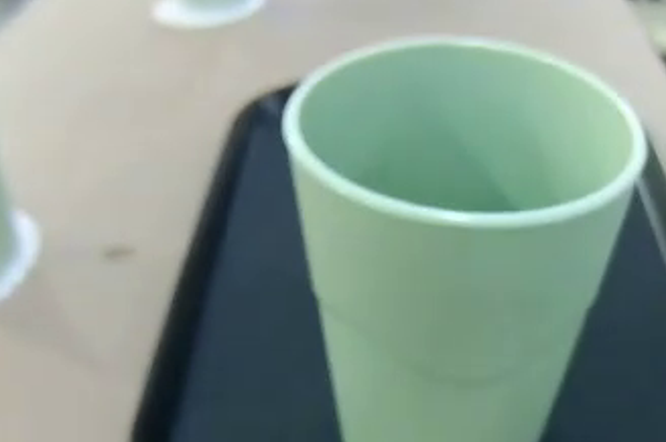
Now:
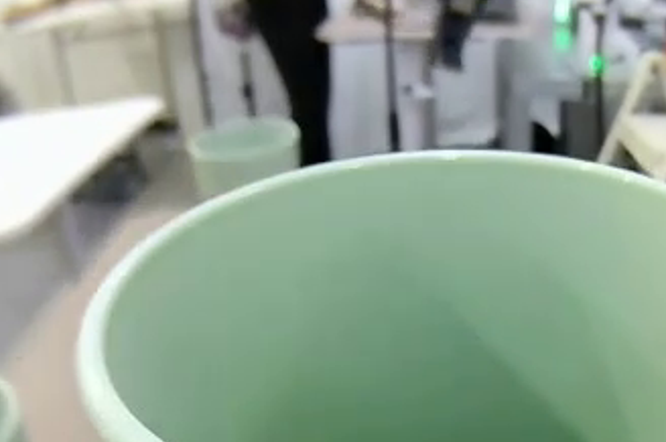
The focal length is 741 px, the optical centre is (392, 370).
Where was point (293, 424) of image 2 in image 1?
out of view
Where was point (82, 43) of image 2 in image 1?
out of view
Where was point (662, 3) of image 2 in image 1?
out of view
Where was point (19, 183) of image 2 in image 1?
out of view
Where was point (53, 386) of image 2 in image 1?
out of view
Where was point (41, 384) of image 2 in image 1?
out of view
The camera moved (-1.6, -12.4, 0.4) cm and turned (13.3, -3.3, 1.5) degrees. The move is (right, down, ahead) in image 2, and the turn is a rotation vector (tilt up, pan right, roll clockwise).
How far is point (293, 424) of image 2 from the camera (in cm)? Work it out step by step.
In image 1: out of view, so can't triangulate
Depth by eye ~ 12.7 cm
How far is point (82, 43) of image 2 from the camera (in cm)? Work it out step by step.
In image 1: out of view, so can't triangulate
Depth by eye ~ 307.6 cm
